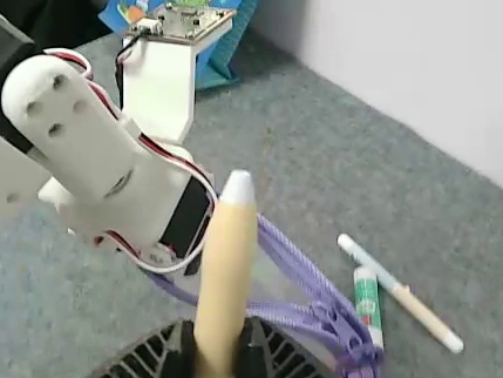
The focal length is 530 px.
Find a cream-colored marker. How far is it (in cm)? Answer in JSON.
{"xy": [232, 229], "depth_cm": 11.5}
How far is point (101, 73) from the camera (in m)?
0.657
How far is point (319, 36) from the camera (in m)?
0.629
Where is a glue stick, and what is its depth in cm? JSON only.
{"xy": [365, 278], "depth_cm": 44.8}
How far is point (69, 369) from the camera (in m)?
0.406
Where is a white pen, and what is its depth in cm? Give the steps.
Pixel: (412, 304)
Edges: (341, 235), (461, 350)
Size in pixels = sqrt((461 - 341)**2 + (350 - 235)**2) = 166 px
Real size ~ 14.2 cm
Depth = focal length * real size / size in pixels = 530 * 14.2 / 166 = 45.3 cm
